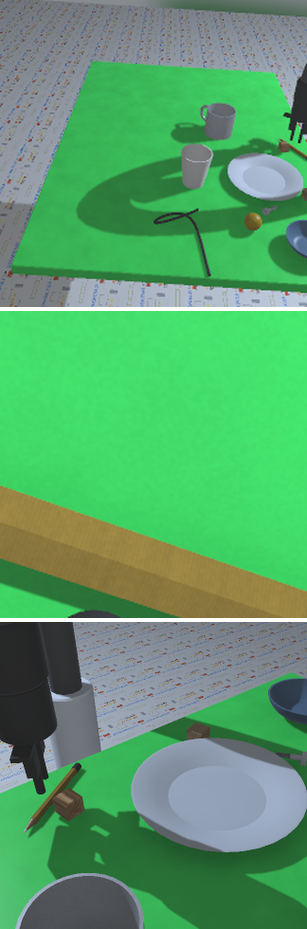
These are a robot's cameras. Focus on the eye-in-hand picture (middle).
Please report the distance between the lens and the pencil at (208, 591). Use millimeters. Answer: Close to 107 millimeters.
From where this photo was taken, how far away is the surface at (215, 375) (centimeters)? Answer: I'd estimate 10.4 centimeters.
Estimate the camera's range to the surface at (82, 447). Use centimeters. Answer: It's roughly 10.9 centimeters from the lens.
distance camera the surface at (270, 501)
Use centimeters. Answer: That's 11.1 centimeters.
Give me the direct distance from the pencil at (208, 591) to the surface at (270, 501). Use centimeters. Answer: Roughly 1.6 centimeters.
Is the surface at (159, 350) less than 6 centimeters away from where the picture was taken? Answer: nope
